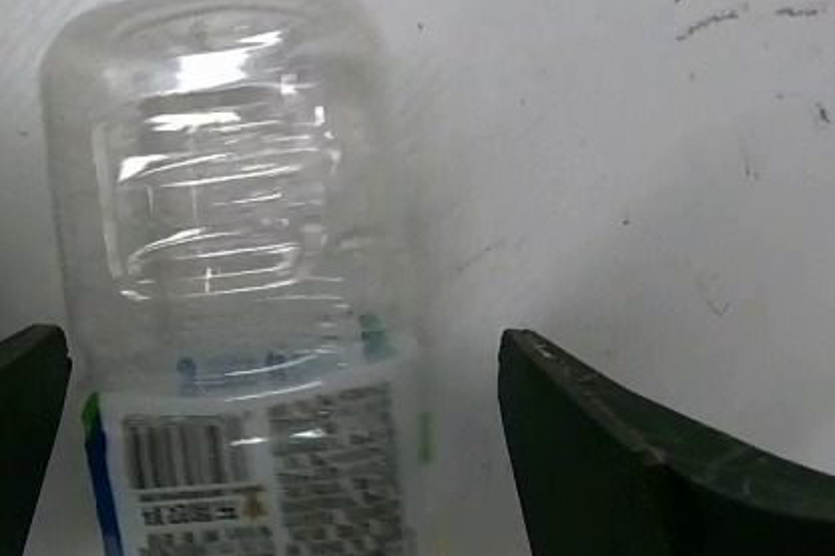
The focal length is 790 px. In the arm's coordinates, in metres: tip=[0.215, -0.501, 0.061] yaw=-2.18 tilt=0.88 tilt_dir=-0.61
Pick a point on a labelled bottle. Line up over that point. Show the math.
Labelled bottle: at (229, 205)
Where the gripper would land: (277, 347)
Gap right in the picture ~ -0.008 m
Gap up in the picture ~ 0.026 m
Picture right, in the arm's axes = (cos(yaw), sin(yaw)) = (cos(-2.18), sin(-2.18)) = (-0.572, -0.820)
Picture up, in the arm's axes = (-sin(yaw), cos(yaw)) = (0.820, -0.572)
Move = gap right * picture right + gap up * picture up = -0.008 * (-0.572, -0.820) + 0.026 * (0.820, -0.572) = (0.026, -0.008) m
Target = tip + move = (0.215, -0.501) + (0.026, -0.008) = (0.241, -0.509) m
Distance to move = sqrt(0.026**2 + (-0.008)**2) = 0.027 m
Lined up before the move (within 0.02 m)? 0.027 >= 0.02, so no
